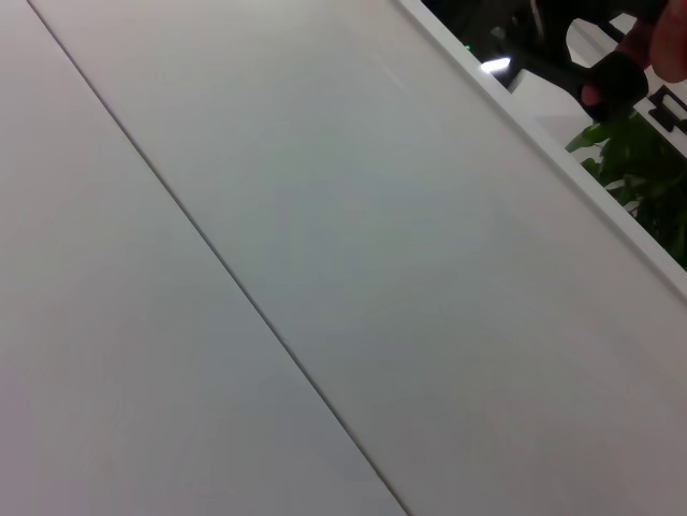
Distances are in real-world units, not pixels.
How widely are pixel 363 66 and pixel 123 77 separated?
0.356m

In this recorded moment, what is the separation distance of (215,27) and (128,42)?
12.8 centimetres

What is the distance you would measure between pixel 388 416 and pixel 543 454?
0.548 ft

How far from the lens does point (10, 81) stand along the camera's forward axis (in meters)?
0.586

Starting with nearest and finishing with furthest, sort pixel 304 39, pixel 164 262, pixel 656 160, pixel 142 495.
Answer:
pixel 142 495 → pixel 164 262 → pixel 304 39 → pixel 656 160

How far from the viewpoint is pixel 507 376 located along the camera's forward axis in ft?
2.145

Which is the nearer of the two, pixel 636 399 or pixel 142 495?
pixel 142 495

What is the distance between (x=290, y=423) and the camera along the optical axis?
1.671 feet

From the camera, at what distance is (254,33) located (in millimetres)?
819

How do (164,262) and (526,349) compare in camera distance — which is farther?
(526,349)

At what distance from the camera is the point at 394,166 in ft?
2.586

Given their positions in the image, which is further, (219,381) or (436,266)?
(436,266)

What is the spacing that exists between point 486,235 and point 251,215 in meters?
0.310

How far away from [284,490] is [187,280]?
0.189 m

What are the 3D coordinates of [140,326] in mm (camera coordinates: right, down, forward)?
(-162, 51, 502)

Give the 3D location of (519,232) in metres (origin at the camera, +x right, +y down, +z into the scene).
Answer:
(0.214, -0.034, 0.829)

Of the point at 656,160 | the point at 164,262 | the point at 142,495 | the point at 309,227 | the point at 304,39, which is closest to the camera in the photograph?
the point at 142,495

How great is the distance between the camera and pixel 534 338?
28.04 inches

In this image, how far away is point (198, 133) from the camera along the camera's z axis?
65.8 cm

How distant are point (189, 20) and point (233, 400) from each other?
0.480m

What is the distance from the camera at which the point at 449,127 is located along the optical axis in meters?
0.910

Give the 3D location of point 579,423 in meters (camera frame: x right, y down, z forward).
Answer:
(0.231, 0.165, 0.664)

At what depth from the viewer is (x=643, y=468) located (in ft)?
2.187
